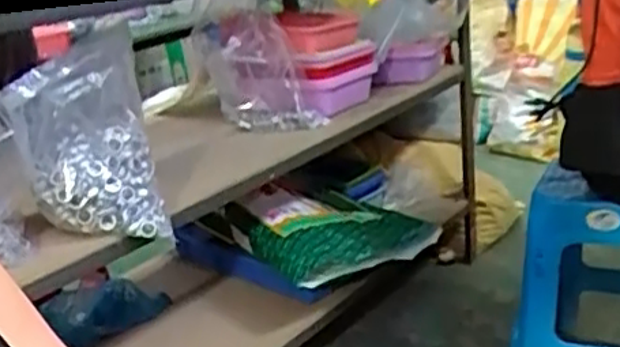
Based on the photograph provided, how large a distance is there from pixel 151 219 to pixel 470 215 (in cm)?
109.0

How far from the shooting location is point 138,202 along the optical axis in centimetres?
114.0

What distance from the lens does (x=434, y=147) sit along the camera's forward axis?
2.072 meters

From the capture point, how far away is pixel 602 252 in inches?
62.55

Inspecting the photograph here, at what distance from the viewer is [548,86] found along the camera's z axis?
7.248 ft

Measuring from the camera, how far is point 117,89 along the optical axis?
1171 millimetres

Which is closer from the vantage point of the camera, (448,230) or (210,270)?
(210,270)

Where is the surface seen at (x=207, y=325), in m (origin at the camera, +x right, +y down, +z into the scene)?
(-0.219, 0.327, 1.618)

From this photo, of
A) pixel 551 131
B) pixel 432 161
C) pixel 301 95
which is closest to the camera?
pixel 301 95

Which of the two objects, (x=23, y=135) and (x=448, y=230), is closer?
(x=23, y=135)

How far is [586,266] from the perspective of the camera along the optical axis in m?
1.722

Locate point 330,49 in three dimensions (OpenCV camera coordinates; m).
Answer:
(0.042, -0.256, 1.563)

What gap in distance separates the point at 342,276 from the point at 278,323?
0.527 feet

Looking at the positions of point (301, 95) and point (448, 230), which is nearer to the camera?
point (301, 95)

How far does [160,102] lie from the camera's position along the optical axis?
1.792m

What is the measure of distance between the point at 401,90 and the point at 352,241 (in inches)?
13.19

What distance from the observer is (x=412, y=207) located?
2039mm

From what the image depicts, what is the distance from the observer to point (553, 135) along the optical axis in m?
2.474

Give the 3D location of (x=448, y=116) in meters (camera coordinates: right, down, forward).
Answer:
(0.344, -0.142, 1.878)

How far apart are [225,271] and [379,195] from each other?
52.6 cm

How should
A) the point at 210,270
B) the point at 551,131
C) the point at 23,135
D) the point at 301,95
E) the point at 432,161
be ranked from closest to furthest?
the point at 23,135 < the point at 301,95 < the point at 210,270 < the point at 432,161 < the point at 551,131

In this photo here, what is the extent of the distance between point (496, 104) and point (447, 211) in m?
0.809

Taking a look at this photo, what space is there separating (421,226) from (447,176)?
0.445 metres
